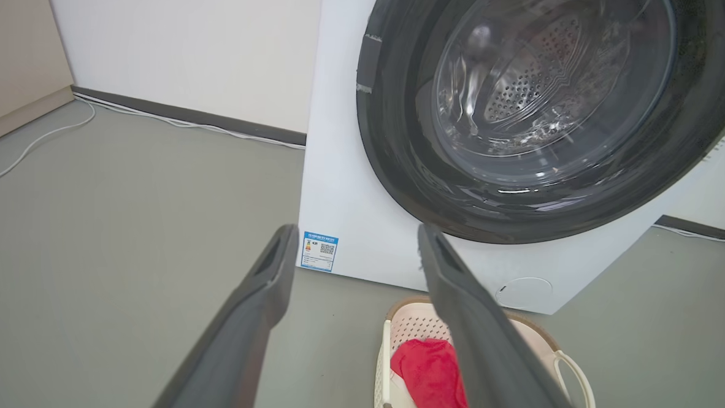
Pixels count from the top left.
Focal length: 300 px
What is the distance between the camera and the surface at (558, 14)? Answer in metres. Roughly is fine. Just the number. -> 0.35
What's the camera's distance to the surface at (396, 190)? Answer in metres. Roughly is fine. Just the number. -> 0.48
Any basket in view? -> Yes.
